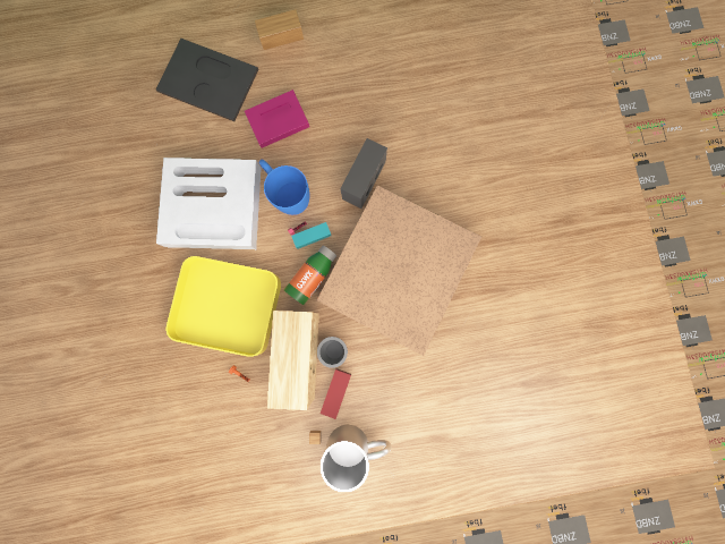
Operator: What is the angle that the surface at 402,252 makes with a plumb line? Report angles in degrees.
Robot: 90 degrees
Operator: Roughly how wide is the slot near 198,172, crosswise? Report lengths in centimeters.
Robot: 1.8cm
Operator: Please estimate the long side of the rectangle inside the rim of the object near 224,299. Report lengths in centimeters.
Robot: 15.9cm
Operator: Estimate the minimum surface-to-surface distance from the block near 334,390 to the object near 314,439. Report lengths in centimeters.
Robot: 2.9cm
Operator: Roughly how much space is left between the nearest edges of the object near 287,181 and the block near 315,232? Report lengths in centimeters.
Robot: 3.2cm
